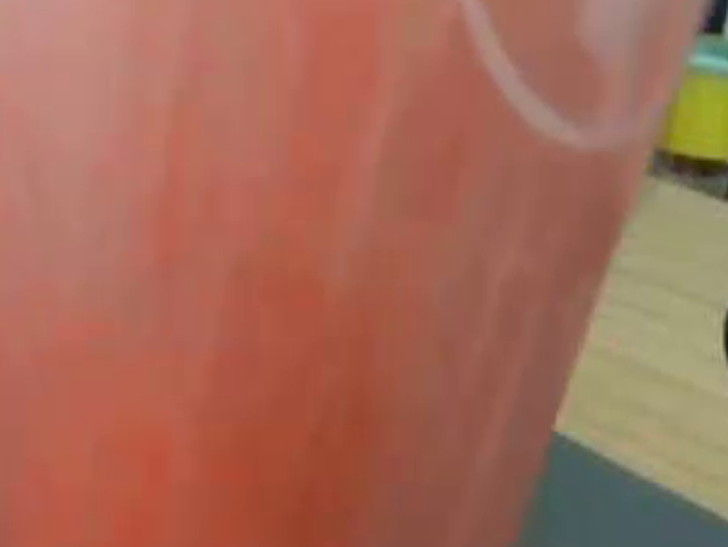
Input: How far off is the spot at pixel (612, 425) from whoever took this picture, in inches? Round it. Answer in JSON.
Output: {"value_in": 10}
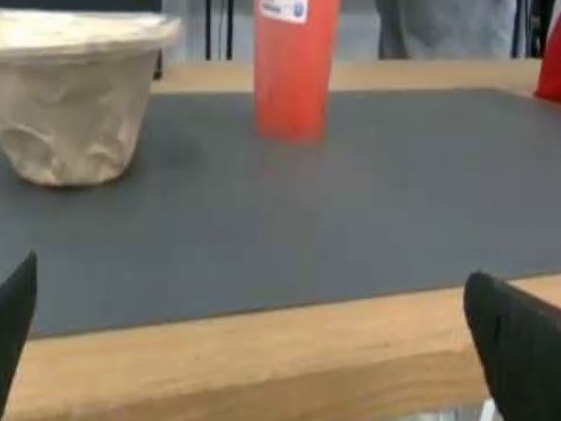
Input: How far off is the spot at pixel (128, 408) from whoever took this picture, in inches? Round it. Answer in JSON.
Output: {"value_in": 7}
